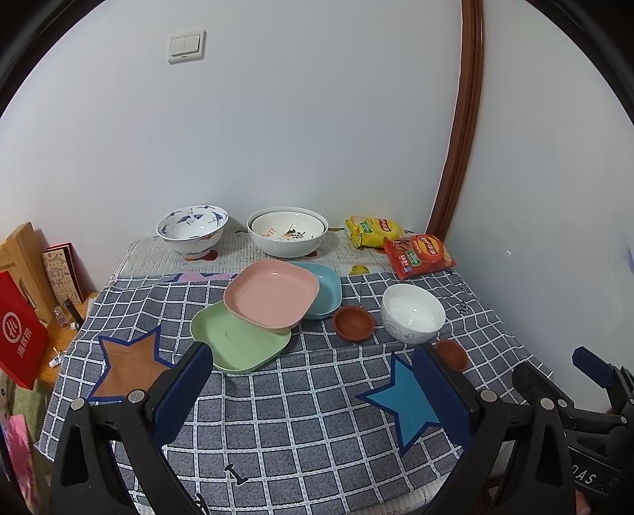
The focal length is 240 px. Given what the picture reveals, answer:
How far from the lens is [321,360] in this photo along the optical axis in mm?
353

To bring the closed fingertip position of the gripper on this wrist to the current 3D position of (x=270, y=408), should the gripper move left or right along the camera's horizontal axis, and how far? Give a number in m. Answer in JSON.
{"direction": "left", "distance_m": 0.056}

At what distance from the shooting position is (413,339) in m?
0.365

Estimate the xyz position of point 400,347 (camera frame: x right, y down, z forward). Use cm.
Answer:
(14.9, 12.2, 38.6)

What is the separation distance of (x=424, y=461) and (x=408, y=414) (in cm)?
7.9

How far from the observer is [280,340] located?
14.24 inches

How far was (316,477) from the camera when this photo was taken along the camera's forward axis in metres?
0.218

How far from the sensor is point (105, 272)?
611 mm

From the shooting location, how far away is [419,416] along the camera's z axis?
289 millimetres

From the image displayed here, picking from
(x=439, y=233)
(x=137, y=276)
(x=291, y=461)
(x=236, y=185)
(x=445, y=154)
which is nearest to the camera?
(x=291, y=461)

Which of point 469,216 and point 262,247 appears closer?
point 262,247

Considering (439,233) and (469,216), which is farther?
(439,233)

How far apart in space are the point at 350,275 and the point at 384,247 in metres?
0.135

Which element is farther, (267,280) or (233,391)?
(267,280)

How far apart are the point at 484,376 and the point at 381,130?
65.6 centimetres

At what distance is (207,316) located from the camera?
380mm

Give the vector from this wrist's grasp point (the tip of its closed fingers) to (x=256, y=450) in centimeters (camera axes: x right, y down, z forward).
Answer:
(-6.9, 18.0, 10.7)

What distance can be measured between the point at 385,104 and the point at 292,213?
1.369 feet

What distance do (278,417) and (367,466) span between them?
0.135 m

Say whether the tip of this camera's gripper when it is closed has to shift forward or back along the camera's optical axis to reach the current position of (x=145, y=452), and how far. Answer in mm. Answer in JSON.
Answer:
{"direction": "back", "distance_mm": 91}

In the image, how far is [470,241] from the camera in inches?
26.33

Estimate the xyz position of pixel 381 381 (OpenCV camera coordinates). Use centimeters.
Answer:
(10.5, 16.2, 33.9)

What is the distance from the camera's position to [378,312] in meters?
0.459

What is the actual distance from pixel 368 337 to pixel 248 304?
0.675 feet

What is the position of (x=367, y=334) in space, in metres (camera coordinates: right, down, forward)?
(0.088, 0.095, 0.382)

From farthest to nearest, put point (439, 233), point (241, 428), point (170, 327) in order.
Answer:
point (439, 233), point (170, 327), point (241, 428)

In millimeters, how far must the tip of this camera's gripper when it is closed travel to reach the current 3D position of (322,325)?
296
